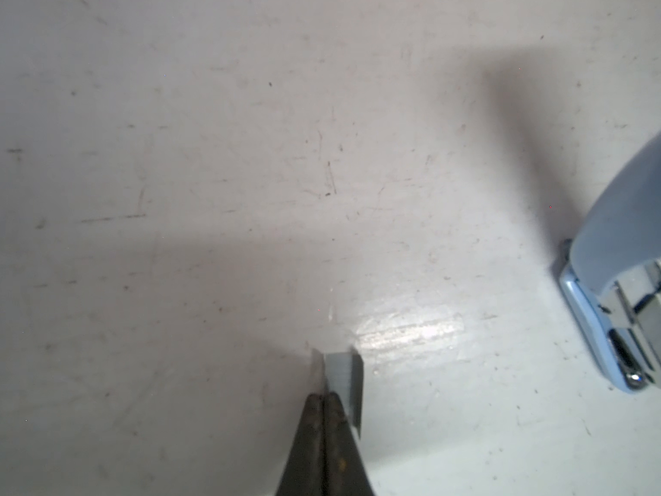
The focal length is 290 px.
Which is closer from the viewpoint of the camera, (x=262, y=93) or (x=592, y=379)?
(x=262, y=93)

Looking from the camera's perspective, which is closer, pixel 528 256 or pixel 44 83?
pixel 44 83

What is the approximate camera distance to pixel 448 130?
0.09 meters

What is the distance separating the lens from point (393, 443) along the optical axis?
10.5cm

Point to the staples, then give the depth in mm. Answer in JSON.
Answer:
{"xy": [342, 374], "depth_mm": 98}

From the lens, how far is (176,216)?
0.269 feet

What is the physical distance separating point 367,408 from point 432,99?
0.315 feet

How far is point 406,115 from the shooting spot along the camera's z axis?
0.09 meters

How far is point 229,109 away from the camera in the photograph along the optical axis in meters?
0.08

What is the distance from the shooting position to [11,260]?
76mm

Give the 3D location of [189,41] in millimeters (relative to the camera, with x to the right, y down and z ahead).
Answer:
(-38, -52, 77)

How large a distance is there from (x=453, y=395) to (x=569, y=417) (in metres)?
0.05

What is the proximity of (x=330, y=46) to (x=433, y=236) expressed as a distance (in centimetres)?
6.2

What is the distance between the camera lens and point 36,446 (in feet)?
0.28

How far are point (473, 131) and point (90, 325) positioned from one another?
0.13 metres

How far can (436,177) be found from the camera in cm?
9.2

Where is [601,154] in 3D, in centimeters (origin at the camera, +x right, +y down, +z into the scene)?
(9.3, -3.0, 10.2)
